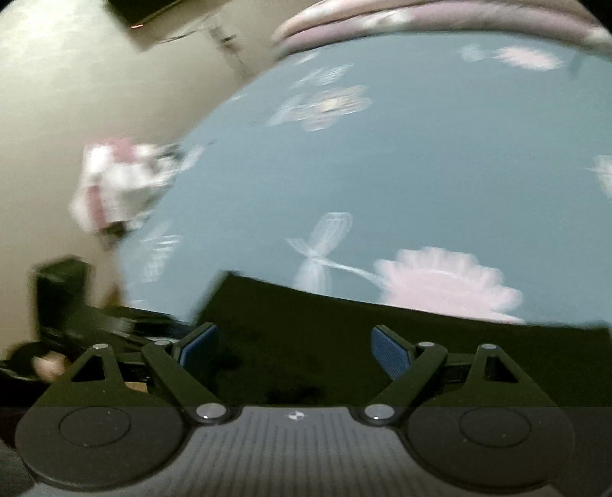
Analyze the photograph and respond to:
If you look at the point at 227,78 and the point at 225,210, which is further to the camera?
the point at 227,78

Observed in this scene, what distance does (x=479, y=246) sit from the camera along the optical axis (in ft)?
0.709

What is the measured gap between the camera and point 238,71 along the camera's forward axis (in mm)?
1464

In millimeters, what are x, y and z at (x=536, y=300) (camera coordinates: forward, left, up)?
(164, -188, -29)

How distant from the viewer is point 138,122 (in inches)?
49.76

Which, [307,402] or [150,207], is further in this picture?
[150,207]

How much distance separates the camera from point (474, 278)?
0.204 m

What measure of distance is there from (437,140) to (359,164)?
0.111 m

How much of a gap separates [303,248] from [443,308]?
0.540 feet

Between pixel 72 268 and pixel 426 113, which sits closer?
pixel 72 268

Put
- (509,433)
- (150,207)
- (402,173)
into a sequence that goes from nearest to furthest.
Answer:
(509,433), (402,173), (150,207)

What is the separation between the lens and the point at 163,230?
0.545 m

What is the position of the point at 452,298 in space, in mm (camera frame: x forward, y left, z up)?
(207, -127, -28)

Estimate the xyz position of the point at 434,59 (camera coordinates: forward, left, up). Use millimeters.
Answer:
(450, -302, 450)

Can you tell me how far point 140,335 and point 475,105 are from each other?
1.743 feet

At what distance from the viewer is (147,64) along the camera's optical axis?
1132 mm

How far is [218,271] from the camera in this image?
36.8 cm

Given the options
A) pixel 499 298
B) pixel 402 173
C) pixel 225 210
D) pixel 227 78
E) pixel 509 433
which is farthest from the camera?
pixel 227 78

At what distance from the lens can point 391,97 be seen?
0.420 metres

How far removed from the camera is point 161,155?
29.60 inches

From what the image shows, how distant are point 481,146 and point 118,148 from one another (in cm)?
85.5

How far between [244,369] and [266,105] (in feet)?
2.260

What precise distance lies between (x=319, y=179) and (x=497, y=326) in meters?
0.286
